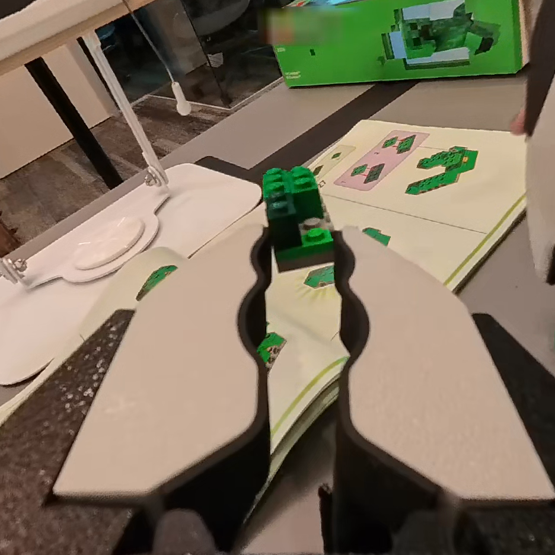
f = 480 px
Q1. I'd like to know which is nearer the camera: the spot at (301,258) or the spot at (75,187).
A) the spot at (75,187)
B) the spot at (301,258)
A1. B

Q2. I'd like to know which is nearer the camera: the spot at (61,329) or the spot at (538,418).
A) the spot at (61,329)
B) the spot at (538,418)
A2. B

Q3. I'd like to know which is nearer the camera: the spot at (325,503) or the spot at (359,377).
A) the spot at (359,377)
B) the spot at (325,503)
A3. A

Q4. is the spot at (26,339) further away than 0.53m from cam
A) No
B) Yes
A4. A

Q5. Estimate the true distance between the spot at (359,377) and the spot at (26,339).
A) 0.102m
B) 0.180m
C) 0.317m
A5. C

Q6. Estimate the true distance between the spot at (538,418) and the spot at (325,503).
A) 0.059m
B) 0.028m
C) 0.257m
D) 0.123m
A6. D

